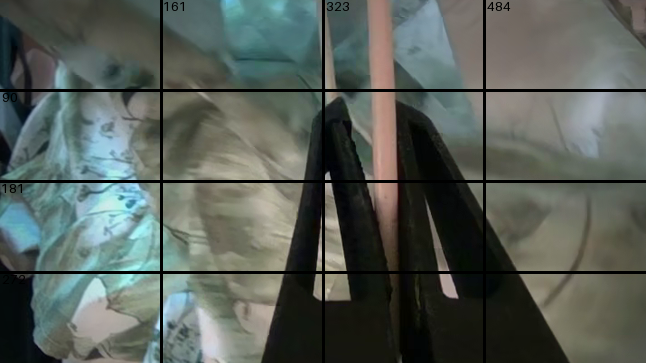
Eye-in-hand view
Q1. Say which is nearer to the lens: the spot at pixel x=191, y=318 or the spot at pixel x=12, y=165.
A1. The spot at pixel x=191, y=318, it seems.

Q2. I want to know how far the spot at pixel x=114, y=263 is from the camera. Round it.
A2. Close to 34 cm.

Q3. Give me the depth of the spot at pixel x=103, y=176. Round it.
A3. Somewhere near 39 cm.

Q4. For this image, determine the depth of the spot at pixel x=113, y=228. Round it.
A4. Roughly 36 cm from the viewpoint.

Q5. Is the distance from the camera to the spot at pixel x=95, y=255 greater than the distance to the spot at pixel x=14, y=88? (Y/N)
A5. N

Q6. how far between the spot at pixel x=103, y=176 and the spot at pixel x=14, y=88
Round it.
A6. Roughly 22 cm in a straight line.

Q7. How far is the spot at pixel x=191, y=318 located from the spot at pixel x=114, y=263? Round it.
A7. It comes to 7 cm.

